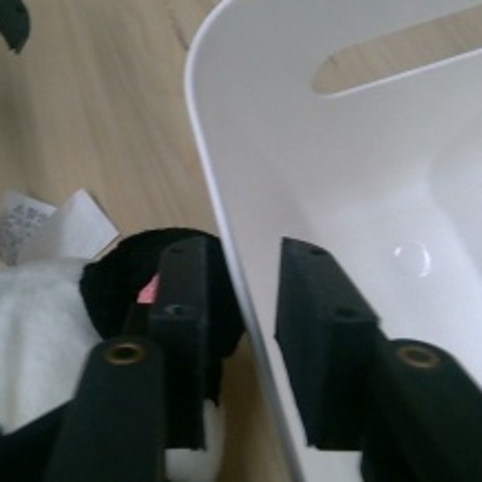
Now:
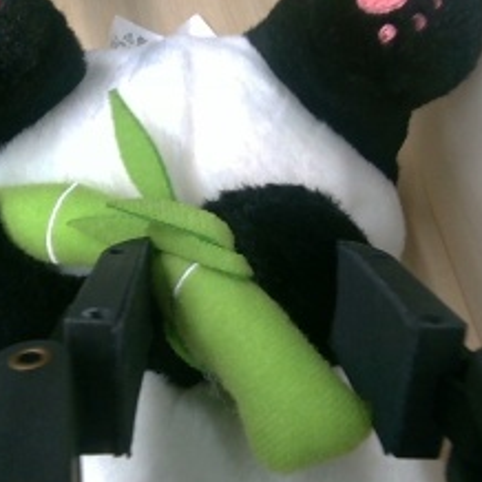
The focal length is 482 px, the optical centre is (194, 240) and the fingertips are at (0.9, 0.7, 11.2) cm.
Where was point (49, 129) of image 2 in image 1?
out of view
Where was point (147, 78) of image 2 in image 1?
out of view
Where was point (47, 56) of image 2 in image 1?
out of view
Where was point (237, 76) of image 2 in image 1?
[57, 342]
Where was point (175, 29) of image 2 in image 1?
[62, 199]
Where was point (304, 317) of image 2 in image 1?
out of view
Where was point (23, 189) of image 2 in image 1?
out of view
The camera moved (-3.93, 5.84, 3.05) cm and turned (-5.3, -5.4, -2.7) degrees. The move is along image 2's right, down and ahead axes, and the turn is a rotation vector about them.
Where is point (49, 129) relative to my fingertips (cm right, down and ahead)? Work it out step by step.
In image 1: out of view, so can't triangulate
Depth ~ 12.4 cm
Right of the camera = (x - centre x) * depth / focal length = (49 - 194) * 12.4 / 482 = -3.7 cm
Down from the camera = (y - centre y) * depth / focal length = (129 - 240) * 12.4 / 482 = -2.9 cm
Offset = (right, down, depth) - fingertips = (-3.7, -2.9, 12.4) - (0.9, 0.7, 11.2) = (-4.6, -3.6, 1.2) cm
Would the fingertips close on that exact spot? no
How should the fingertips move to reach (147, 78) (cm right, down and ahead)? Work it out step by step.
In image 1: out of view, so can't triangulate
Depth ~ 12.5 cm
Right of the camera = (x - centre x) * depth / focal length = (147 - 194) * 12.5 / 482 = -1.2 cm
Down from the camera = (y - centre y) * depth / focal length = (78 - 240) * 12.5 / 482 = -4.2 cm
Offset = (right, down, depth) - fingertips = (-1.2, -4.2, 12.5) - (0.9, 0.7, 11.2) = (-2.1, -4.9, 1.3) cm
Would the fingertips close on that exact spot? no
